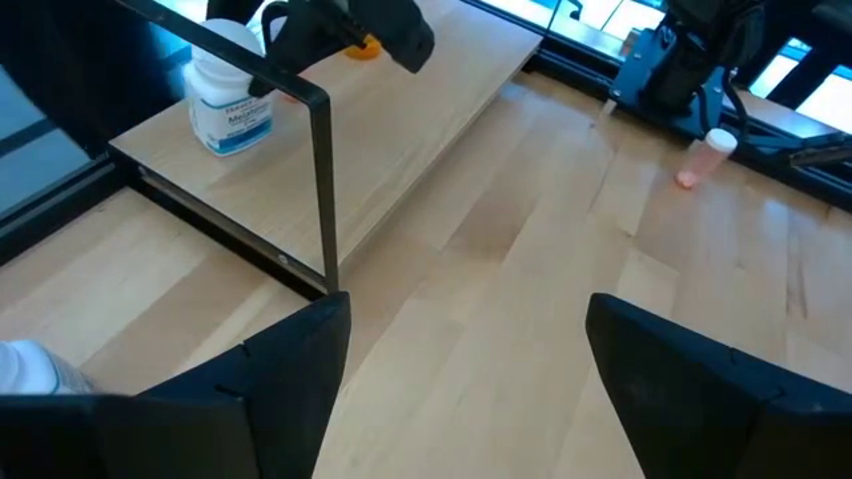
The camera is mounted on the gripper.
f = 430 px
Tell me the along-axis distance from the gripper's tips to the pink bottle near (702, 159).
That'd be 33.6cm.
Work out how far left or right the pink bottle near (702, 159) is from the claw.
Just about 26.1cm right.
